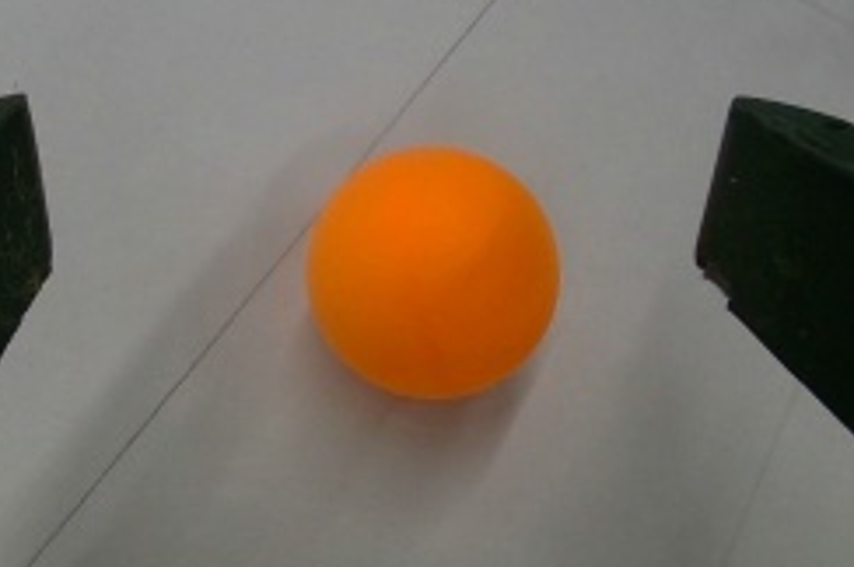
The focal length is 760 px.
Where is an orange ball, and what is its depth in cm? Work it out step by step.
Location: (432, 274)
Opposite edges: (309, 273), (558, 273)
Size in the image = 558 - 309 = 249 px
Actual size ≈ 3.7 cm
Depth = focal length * actual size / size in the image = 760 * 3.7 / 249 = 11.3 cm
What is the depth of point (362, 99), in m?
0.161
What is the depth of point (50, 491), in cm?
12.3
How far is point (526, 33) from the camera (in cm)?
17.2
